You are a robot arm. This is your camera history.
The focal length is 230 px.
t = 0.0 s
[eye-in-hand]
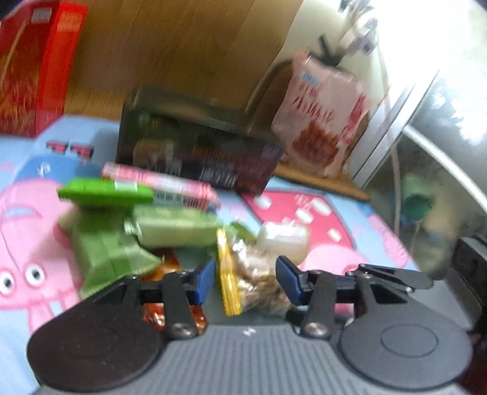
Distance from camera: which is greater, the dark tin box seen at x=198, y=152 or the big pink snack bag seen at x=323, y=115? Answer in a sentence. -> The big pink snack bag is deeper.
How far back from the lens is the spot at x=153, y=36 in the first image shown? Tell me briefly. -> About 0.268 m from the camera.
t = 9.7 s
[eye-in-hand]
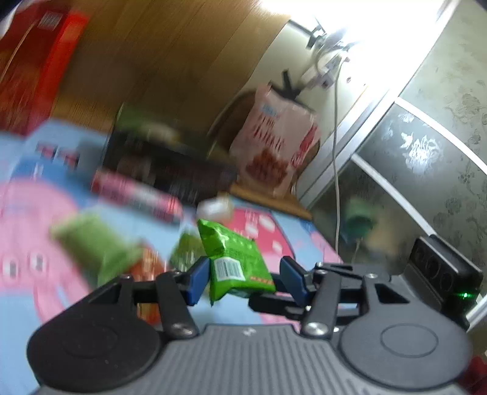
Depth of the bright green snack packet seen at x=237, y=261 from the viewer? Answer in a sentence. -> I'd estimate 0.148 m.
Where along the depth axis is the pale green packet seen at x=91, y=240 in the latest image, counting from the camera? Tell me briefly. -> 0.158 m or so.
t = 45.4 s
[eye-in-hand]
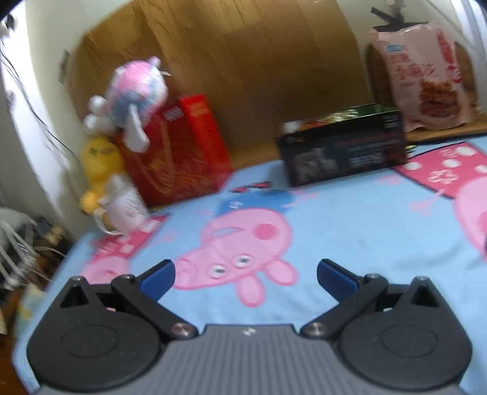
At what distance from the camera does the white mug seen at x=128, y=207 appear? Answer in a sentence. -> The white mug seen at x=128, y=207 sits about 0.401 m away.
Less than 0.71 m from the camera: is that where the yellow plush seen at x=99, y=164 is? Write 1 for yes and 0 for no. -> 1
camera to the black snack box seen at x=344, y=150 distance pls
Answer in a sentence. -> It's roughly 0.293 m from the lens.
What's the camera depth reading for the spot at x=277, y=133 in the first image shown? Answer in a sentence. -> The camera is 0.430 m from the spot at x=277, y=133 in the first image shown.
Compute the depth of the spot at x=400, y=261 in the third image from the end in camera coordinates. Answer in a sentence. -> I'd estimate 0.366 m.
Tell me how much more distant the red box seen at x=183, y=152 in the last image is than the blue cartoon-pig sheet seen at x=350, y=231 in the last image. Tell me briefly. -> By about 0.188 m.
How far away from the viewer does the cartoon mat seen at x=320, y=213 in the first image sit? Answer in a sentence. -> Its depth is about 0.359 m.
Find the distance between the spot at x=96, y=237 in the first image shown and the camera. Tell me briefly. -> 0.130 m.
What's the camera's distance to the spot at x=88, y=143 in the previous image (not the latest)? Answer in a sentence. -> The camera is 0.291 m from the spot at x=88, y=143 in the previous image (not the latest).
